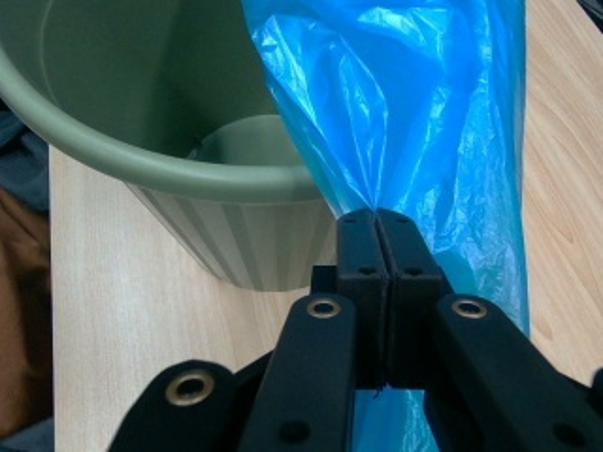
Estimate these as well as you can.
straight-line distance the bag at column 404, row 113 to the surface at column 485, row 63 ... 4.0 cm
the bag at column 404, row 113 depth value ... 13.8 cm
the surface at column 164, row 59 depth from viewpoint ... 28.2 cm
